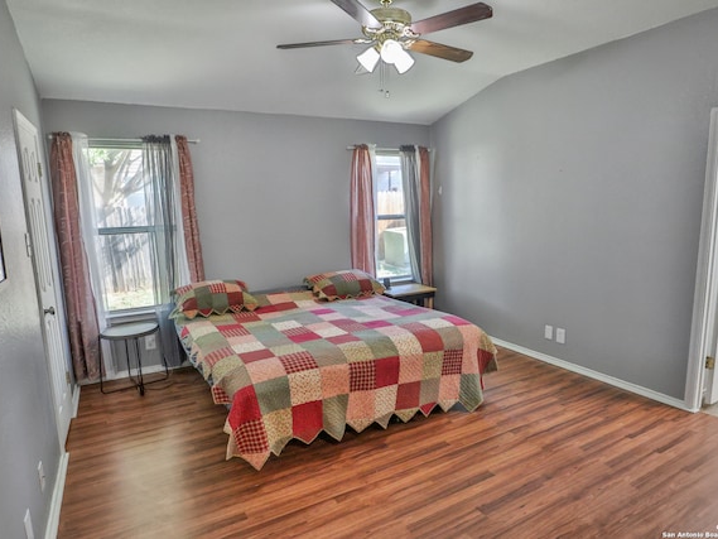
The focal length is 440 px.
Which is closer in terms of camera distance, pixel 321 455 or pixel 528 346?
pixel 321 455

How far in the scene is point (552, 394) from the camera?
3293mm

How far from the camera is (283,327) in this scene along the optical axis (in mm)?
3295

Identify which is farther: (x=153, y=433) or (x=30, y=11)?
(x=153, y=433)

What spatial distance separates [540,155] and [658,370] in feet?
6.40

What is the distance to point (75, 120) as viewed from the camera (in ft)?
11.8

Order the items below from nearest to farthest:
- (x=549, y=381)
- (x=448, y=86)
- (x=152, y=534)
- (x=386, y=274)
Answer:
(x=152, y=534) < (x=549, y=381) < (x=448, y=86) < (x=386, y=274)

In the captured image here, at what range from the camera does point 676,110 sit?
2862 mm

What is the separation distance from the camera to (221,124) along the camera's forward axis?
409 cm

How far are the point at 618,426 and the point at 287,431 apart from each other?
2.11m

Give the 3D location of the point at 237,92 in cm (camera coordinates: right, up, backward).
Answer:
(-104, 152, -378)

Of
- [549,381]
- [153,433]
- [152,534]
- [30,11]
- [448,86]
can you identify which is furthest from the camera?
[448,86]

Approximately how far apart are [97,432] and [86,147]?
2.23 meters

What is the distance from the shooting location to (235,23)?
2741 millimetres

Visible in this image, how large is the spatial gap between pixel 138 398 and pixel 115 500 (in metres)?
1.36

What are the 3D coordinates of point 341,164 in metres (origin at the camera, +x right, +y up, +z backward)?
(-0.19, 1.12, -4.68)

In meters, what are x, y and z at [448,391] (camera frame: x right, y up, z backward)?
(0.62, -0.85, -3.01)

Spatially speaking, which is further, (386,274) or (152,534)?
(386,274)

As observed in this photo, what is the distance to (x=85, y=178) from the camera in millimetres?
3589

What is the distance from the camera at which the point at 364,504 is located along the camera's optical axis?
215cm

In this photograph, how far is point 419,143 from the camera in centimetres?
515

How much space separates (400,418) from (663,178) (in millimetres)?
2425

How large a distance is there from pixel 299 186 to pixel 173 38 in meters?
1.85
